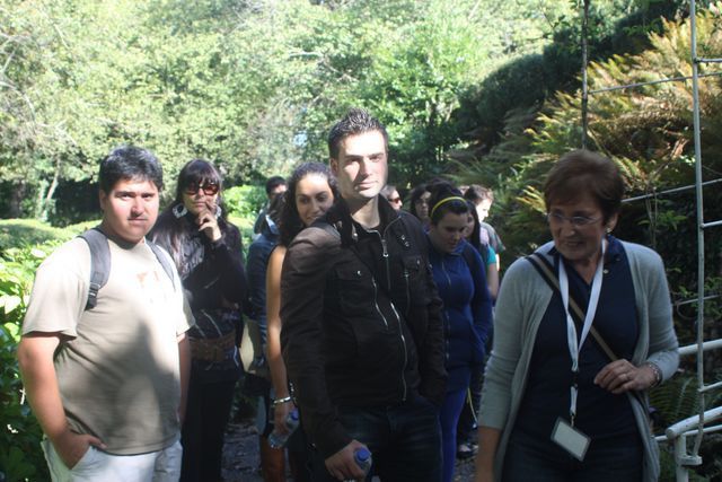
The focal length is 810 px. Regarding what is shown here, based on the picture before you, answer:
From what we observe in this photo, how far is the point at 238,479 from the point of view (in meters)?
6.43

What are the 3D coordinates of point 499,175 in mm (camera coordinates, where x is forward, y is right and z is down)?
(12578, 2148, -1017)

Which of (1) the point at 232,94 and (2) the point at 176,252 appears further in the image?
(1) the point at 232,94

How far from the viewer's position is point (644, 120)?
346 inches

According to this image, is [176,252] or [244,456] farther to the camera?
[244,456]

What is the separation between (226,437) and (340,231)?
499 centimetres

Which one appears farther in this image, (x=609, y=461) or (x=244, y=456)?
(x=244, y=456)

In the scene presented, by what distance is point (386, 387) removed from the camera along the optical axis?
3109 millimetres

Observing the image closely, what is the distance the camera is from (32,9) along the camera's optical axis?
15719mm

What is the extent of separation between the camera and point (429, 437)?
3238mm

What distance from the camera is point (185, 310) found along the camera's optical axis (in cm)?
382

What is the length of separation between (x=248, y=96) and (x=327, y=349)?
3442cm

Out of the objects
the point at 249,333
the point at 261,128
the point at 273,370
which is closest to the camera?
the point at 273,370

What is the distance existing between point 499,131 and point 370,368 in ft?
45.1

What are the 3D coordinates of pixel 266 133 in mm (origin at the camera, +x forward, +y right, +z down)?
(35719, -4157, -4730)

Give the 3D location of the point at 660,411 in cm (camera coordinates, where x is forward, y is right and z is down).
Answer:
(534, 198, 112)

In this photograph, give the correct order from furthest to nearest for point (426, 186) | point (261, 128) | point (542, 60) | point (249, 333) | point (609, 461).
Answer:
1. point (261, 128)
2. point (542, 60)
3. point (426, 186)
4. point (249, 333)
5. point (609, 461)

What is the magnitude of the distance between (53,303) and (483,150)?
48.2ft

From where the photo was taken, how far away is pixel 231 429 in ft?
26.2

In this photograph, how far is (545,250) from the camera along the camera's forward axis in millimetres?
2959

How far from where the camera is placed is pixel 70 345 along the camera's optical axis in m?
3.12

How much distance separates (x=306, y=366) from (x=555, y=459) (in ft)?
3.06

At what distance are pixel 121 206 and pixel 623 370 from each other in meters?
2.06
